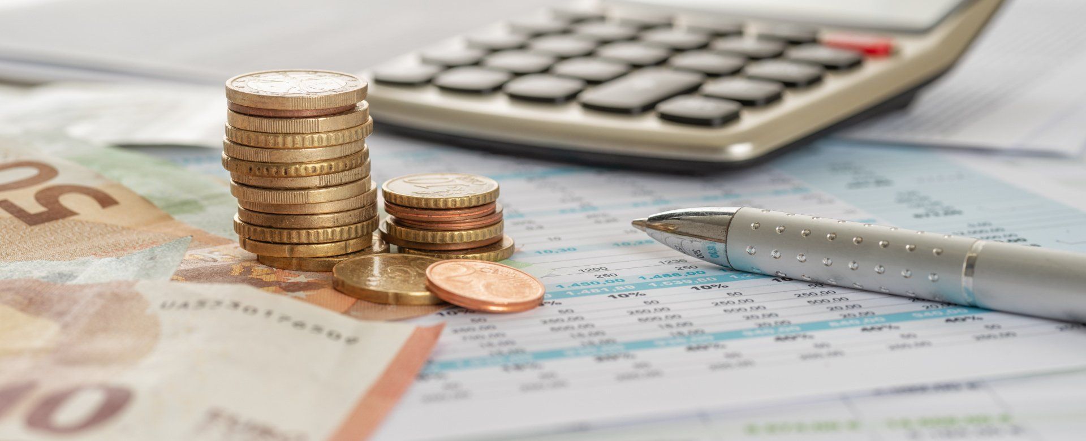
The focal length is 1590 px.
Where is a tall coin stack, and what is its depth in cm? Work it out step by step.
Location: (301, 166)
Endpoints: (284, 70), (318, 268)
Apparent size = √((318 - 284)² + (268 - 70)²) = 201 px
Real size ≈ 3.3 cm
Depth = focal length · real size / apparent size = 1590 · 3.3 / 201 = 26.1 cm
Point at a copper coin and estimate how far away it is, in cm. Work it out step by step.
Location: (287, 112)
Endpoints: (226, 107), (353, 108)
Apparent size = √((353 - 226)² + (108 - 107)²) = 127 px
Real size ≈ 2.1 cm
Depth = focal length · real size / apparent size = 1590 · 2.1 / 127 = 26.3 cm
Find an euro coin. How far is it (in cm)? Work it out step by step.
Location: (294, 166)
Endpoints: (223, 167), (367, 161)
Apparent size = √((367 - 223)² + (167 - 161)²) = 144 px
Real size ≈ 2.4 cm
Depth = focal length · real size / apparent size = 1590 · 2.4 / 144 = 26.5 cm
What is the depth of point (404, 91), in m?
0.358
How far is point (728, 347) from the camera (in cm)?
23.4
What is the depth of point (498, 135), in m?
0.340
